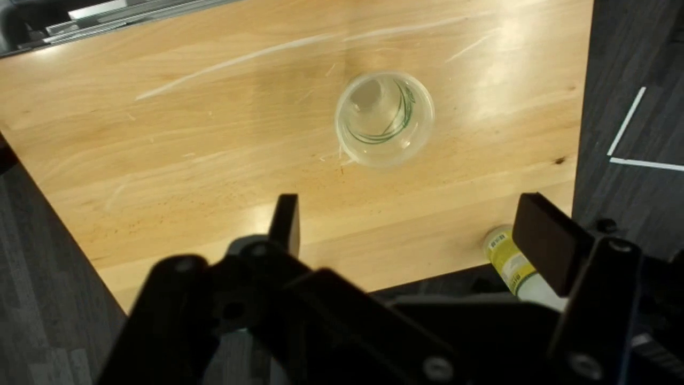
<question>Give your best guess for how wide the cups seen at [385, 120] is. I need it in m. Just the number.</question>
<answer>0.119</answer>
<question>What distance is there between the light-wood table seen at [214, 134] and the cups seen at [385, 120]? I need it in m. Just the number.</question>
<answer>0.215</answer>
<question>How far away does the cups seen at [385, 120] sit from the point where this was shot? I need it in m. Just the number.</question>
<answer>0.500</answer>
